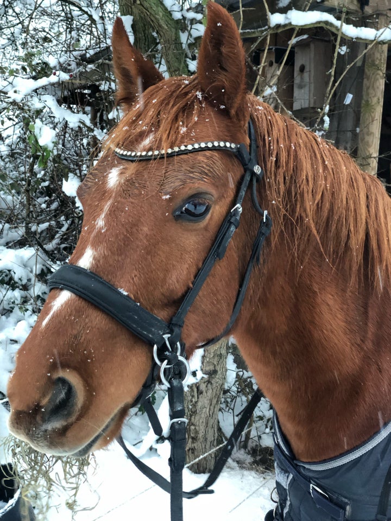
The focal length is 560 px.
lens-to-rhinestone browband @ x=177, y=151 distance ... 1133 mm
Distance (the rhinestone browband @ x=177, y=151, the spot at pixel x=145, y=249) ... 217 mm
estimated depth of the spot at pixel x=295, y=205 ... 1242 mm
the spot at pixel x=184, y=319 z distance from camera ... 1135 mm
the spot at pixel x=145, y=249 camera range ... 1075 mm
